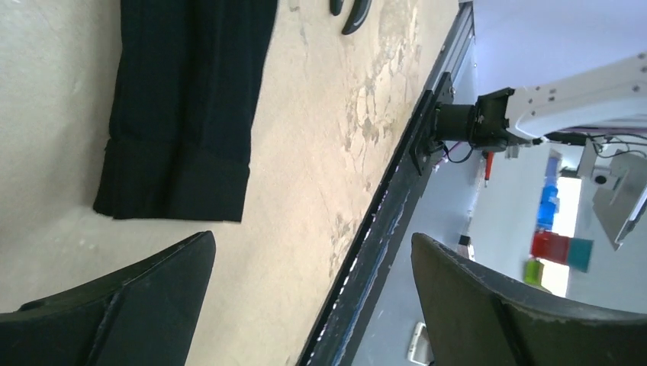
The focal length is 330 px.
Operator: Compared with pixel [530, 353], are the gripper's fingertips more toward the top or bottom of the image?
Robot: top
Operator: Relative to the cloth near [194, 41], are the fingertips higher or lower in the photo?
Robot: lower
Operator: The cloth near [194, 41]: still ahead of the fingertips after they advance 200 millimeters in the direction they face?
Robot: no
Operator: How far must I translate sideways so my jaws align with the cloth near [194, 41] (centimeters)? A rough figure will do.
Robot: 7 left
